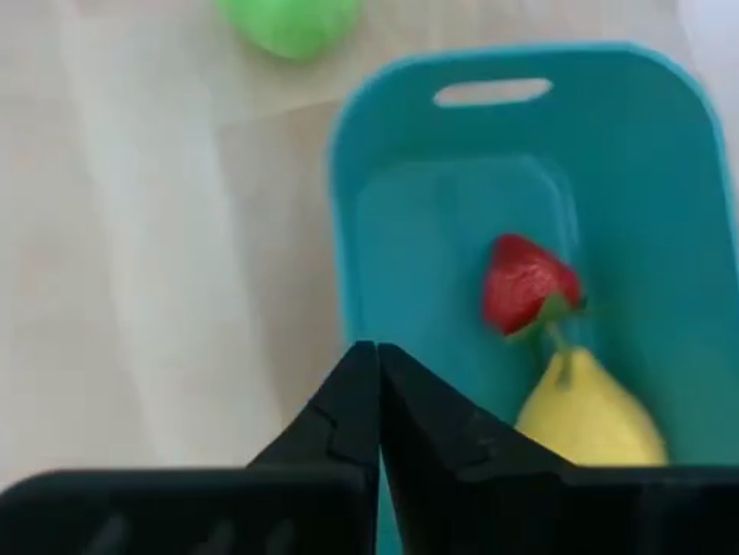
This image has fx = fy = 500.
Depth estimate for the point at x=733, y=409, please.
139mm.
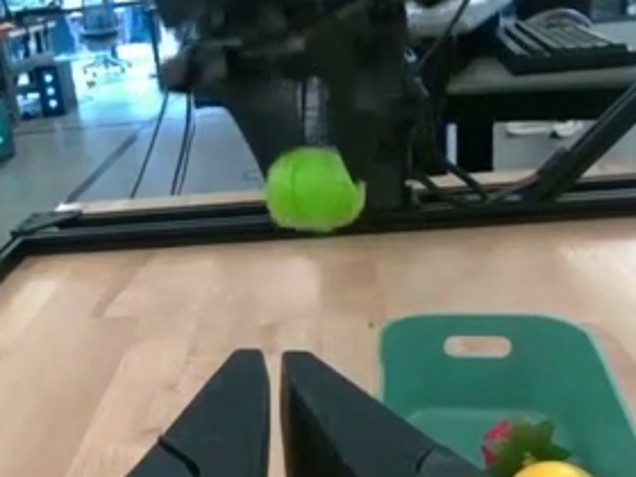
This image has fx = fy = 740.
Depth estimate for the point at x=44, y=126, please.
5142mm.
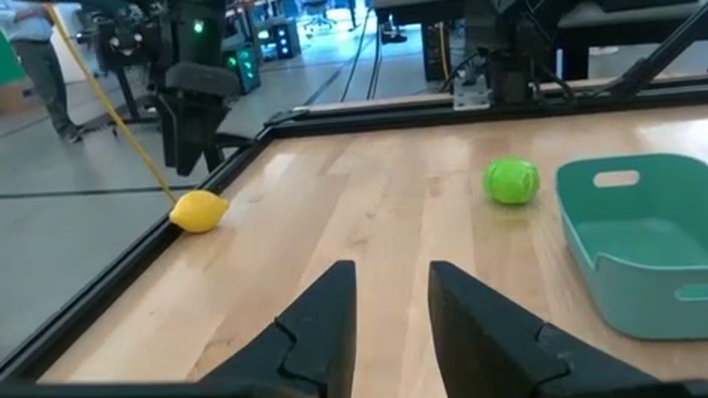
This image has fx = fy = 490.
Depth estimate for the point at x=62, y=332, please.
362mm.
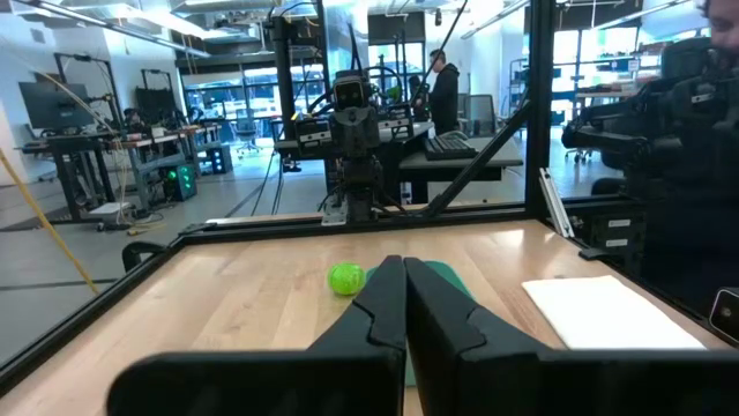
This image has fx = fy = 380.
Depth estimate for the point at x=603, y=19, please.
4343mm.
